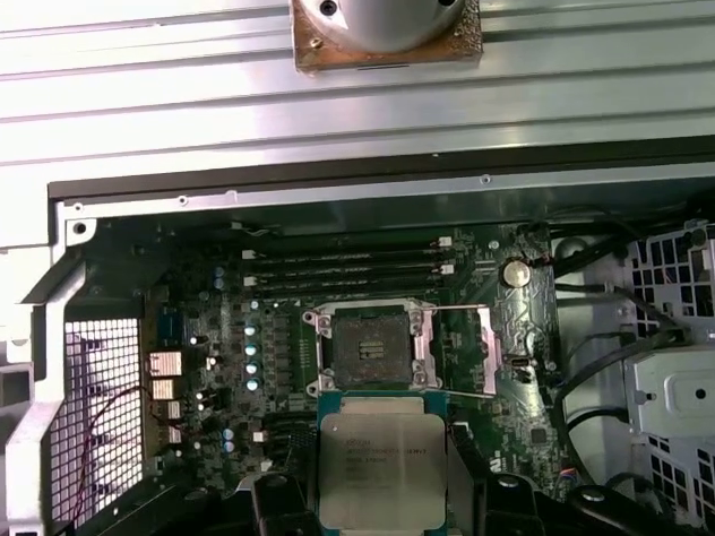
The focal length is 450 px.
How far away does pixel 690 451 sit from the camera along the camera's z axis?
293 millimetres

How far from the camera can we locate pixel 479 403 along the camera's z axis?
0.338 metres

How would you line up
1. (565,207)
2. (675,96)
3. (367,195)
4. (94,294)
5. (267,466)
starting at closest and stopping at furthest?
(367,195)
(94,294)
(565,207)
(267,466)
(675,96)

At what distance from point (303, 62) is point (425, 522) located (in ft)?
1.148

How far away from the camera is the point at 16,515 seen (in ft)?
0.650

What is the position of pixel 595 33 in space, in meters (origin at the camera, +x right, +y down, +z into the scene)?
(0.203, -0.200, 0.381)

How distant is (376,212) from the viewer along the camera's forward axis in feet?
0.950

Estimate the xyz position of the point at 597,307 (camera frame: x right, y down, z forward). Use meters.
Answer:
(0.190, 0.031, 0.354)

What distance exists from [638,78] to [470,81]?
0.141m

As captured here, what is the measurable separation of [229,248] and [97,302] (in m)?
0.111

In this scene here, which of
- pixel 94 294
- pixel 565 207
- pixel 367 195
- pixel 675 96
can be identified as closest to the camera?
pixel 367 195

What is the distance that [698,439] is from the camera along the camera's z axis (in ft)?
0.934

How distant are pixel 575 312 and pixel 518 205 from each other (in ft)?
0.388

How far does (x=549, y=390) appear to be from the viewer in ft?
1.107

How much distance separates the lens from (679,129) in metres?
0.366

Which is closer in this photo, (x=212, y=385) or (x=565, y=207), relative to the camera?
(x=565, y=207)

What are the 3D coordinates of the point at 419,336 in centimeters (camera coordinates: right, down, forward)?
(4.6, 5.1, 33.6)

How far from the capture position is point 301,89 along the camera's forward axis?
15.14 inches

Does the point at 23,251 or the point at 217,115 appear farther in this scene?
the point at 217,115

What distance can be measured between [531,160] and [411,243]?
0.154 meters

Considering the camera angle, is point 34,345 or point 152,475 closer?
point 34,345

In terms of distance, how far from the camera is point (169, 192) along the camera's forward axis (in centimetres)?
20.4

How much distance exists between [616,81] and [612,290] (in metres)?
0.176
